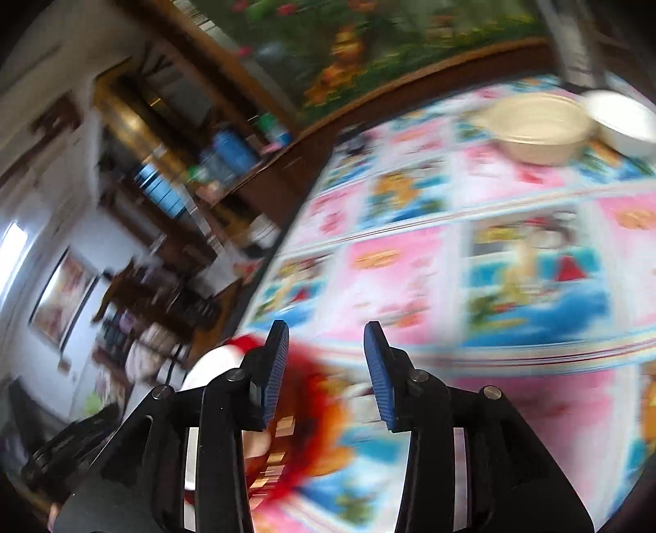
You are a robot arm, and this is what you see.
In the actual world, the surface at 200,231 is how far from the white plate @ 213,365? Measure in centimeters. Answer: 397.8 centimetres
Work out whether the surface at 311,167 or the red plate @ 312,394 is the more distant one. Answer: The surface at 311,167
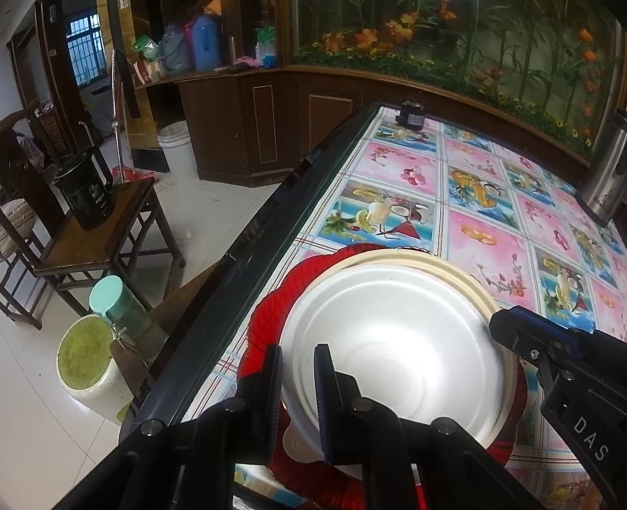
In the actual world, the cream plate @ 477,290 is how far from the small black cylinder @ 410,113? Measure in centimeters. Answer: 49.1 centimetres
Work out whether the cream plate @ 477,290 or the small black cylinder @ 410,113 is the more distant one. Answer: The small black cylinder
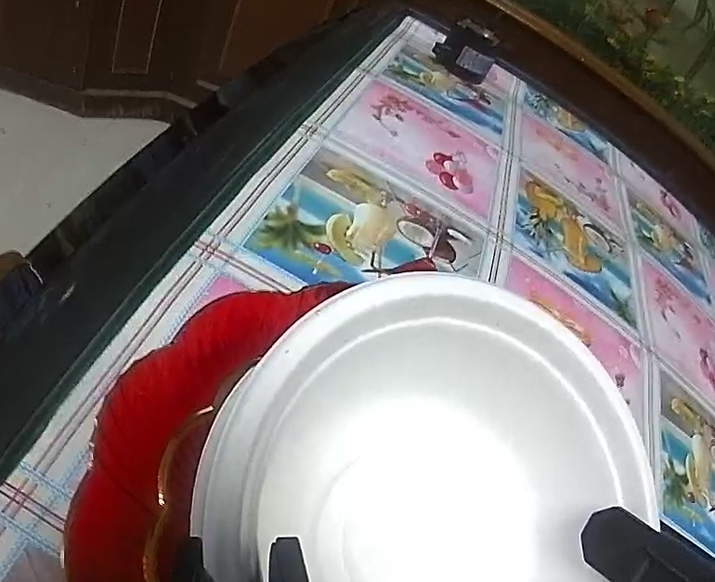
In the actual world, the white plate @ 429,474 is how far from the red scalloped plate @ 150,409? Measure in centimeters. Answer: 8.2 centimetres
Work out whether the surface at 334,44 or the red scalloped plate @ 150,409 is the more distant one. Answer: The surface at 334,44
